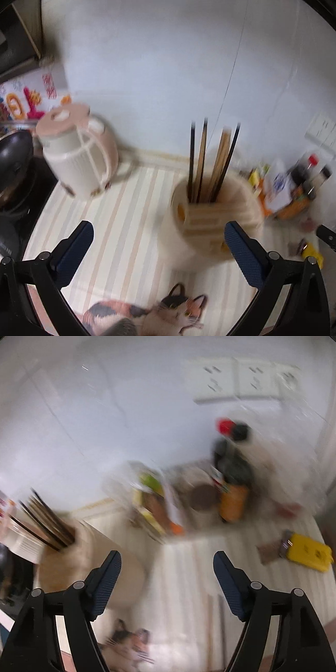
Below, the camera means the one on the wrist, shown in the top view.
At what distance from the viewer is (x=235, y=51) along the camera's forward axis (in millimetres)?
236

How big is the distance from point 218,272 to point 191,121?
0.40 m

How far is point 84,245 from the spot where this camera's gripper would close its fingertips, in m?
0.06

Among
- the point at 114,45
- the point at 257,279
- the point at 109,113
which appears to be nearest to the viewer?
the point at 257,279

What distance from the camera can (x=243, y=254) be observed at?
0.255 ft

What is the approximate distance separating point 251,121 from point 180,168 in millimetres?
263

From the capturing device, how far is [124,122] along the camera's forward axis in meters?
0.42

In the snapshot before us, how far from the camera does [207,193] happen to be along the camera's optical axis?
259 millimetres

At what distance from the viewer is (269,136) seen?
36.4 cm

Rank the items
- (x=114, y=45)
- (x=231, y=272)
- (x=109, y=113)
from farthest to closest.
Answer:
(x=109, y=113) → (x=231, y=272) → (x=114, y=45)

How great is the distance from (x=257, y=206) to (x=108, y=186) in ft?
1.28

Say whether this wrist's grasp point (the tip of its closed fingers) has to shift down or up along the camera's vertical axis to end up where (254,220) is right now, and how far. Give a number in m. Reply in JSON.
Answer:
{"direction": "down", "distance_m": 0.040}

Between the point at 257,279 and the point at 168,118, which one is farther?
the point at 168,118

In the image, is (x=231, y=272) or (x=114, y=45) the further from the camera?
(x=231, y=272)

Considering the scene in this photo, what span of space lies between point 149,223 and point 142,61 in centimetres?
39.9

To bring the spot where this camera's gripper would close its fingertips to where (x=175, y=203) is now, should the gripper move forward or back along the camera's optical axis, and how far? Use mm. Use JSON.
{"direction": "forward", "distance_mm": 91}

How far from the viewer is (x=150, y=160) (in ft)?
1.65

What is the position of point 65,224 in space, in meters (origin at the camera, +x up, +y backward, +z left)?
(-0.155, -0.349, 0.282)

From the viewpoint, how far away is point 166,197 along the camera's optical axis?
45.8 centimetres

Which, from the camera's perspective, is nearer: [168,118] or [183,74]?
[183,74]

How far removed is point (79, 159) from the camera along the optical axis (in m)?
0.29

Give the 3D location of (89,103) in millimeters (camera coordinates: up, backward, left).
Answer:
(186, -382, 219)

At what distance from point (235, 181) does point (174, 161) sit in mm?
255

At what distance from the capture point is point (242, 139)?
0.39m

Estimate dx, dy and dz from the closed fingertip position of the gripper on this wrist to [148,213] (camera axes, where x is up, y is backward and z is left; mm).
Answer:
(-83, -288, 43)

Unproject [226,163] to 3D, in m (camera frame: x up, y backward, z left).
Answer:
(0.007, -0.228, -0.088)

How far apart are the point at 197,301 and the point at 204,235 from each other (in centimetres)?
24.1
